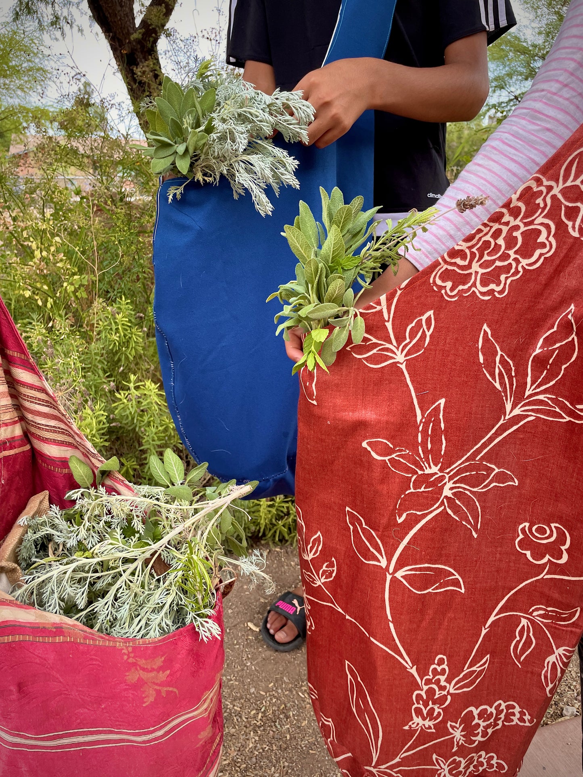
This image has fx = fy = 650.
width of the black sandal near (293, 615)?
I'd say 95 mm.
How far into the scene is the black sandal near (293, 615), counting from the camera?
Around 1511 mm.
